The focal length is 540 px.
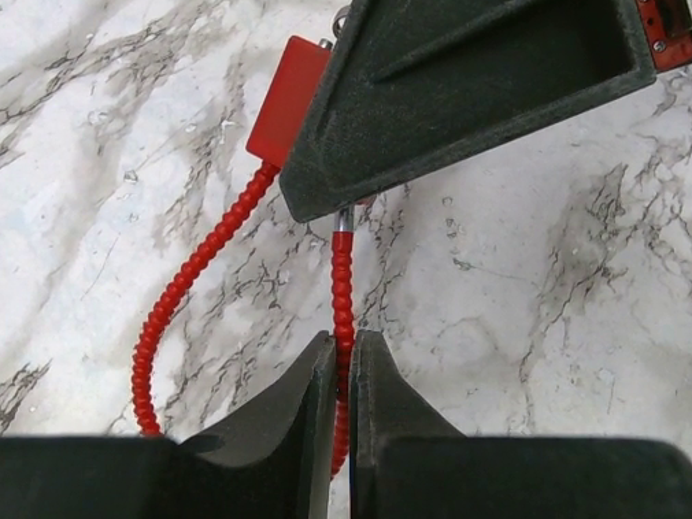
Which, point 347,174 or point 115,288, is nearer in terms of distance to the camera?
point 347,174

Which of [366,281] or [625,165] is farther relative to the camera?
[625,165]

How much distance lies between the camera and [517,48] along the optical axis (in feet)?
0.37

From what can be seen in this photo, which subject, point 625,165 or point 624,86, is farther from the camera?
point 625,165

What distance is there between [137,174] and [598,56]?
24.2cm

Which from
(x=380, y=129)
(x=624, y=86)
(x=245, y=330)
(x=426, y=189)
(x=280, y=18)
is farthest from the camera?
(x=280, y=18)

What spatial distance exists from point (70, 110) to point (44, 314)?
11.9cm

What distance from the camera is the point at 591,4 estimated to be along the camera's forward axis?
10.2cm

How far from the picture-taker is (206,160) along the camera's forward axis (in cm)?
29.1

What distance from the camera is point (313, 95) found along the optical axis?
131 mm

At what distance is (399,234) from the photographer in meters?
0.27

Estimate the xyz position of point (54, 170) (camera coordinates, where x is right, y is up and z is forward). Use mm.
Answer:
(-153, 47, 290)

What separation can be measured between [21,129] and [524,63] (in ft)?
0.94

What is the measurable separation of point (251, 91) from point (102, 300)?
139 millimetres

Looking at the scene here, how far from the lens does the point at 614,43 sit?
3.94 inches

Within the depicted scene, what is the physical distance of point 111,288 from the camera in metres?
0.26

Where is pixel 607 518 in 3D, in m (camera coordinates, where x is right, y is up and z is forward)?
(0.015, -0.015, 0.029)

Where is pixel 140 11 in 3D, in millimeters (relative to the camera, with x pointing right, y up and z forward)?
(-124, 150, 334)

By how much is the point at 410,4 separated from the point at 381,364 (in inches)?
3.03

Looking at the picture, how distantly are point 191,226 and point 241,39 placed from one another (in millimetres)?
125

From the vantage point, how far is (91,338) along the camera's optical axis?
0.831 ft

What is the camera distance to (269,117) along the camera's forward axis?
0.13 m

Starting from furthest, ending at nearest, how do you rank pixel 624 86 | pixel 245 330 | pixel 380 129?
1. pixel 245 330
2. pixel 380 129
3. pixel 624 86
